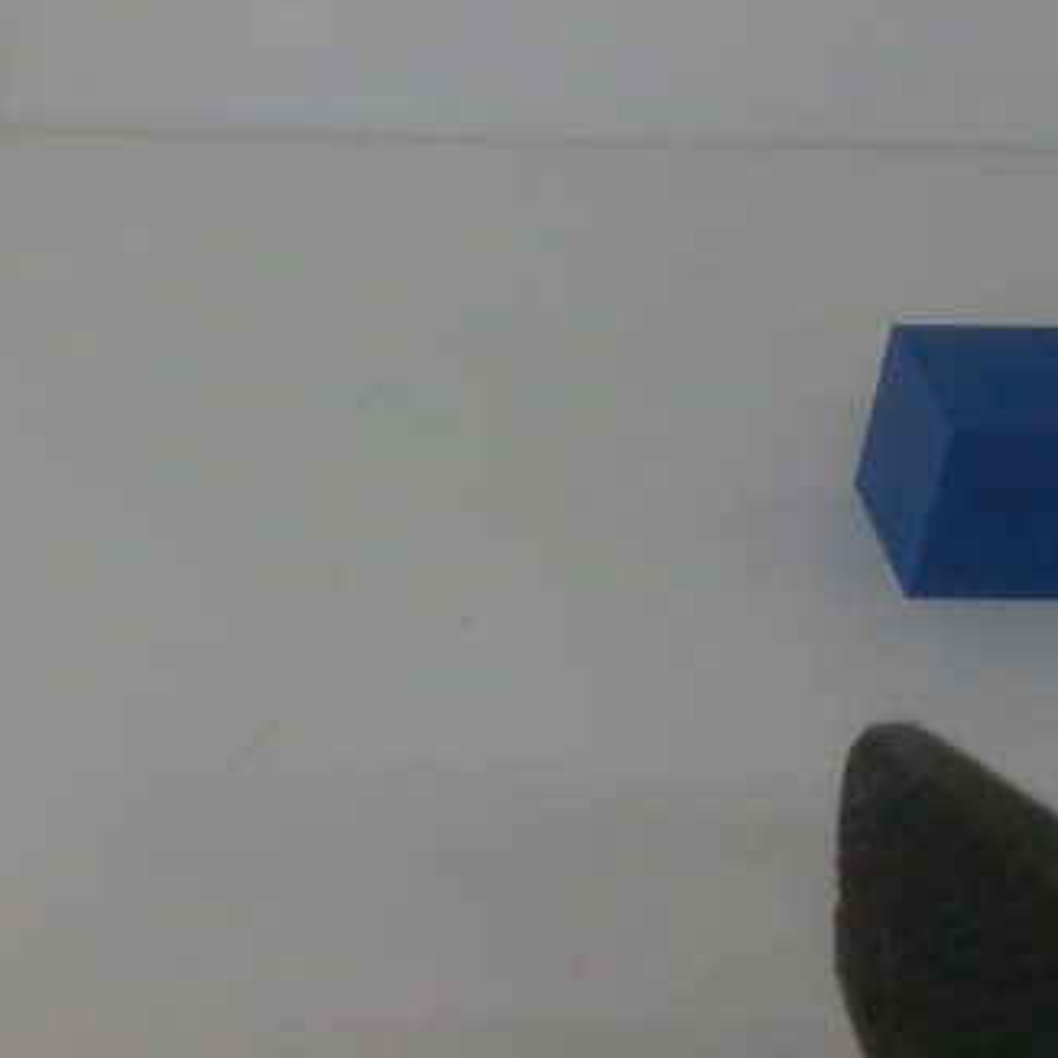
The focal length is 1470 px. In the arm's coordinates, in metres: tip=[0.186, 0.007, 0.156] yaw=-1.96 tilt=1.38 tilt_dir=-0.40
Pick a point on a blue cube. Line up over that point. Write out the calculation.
Blue cube: at (1010, 465)
Spot straight below the gripper: below the picture
Gap right in the picture ≈ 0.146 m
Gap up in the picture ≈ 0.197 m
Picture right, in the arm's axes = (cos(yaw), sin(yaw)) = (cos(-1.96), sin(-1.96)) = (-0.379, -0.925)
Picture up, in the arm's axes = (-sin(yaw), cos(yaw)) = (0.925, -0.379)
Move = gap right * picture right + gap up * picture up = 0.146 * (-0.379, -0.925) + 0.197 * (0.925, -0.379) = (0.127, -0.210) m
Target = tip + move = (0.186, 0.007) + (0.127, -0.210) = (0.313, -0.203) m
Distance to move = sqrt(0.127^2 + (-0.210)^2) = 0.245 m
Lined up before moving (within 0.02 m)? 0.245 >= 0.02, so no
